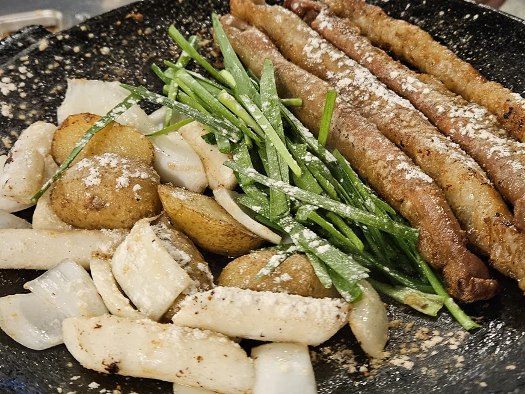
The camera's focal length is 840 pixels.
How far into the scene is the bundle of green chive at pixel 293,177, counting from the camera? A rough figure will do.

Approx. 38 cm.

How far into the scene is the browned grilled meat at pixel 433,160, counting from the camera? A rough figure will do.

Approx. 36 cm.

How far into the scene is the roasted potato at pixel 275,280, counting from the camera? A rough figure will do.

Approx. 34 cm.

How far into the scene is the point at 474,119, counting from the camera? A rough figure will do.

Approx. 37 cm.

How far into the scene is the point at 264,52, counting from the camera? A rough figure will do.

Approx. 43 cm.

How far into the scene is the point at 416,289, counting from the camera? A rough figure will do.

Approx. 34 cm.

